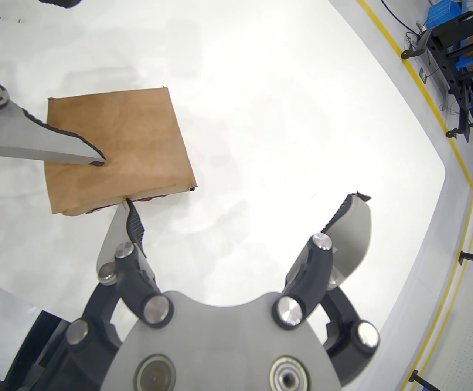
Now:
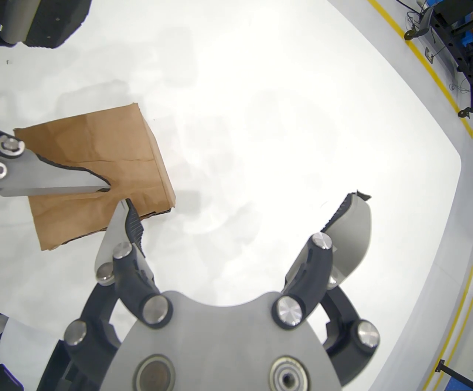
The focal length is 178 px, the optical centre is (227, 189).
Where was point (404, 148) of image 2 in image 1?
[395, 157]
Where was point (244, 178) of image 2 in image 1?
[241, 171]
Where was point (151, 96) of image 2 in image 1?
[156, 82]
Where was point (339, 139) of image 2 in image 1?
[335, 142]
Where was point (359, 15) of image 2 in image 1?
[360, 31]
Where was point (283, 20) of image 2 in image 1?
[289, 24]
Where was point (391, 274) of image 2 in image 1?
[376, 277]
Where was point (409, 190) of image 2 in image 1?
[398, 197]
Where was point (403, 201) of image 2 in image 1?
[391, 207]
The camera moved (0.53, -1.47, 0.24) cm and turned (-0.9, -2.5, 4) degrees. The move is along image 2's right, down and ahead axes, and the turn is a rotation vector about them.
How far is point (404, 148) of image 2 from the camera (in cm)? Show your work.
Same point in image 1: (395, 157)
Lens distortion: too large to triangulate
Estimated depth ≈ 30.5 cm
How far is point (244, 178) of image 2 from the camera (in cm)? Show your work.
Same point in image 1: (241, 171)
Lens distortion: small
Corrected for the turn = (241, 171) rotated by (0.9, 2.5, -4) degrees = (247, 167)
Shift in y = 167 - 178 = -11 px
Pixels from centre = 167 - 189 = -22 px
Depth = (focal length * move down - pixels from centre * move ahead) / shift = (178 * (-1.47) - (-22) * 0.24) / (-11) = (-261.66 - (-5.28)) / (-11) = -256.38 / (-11) = 23.3 cm
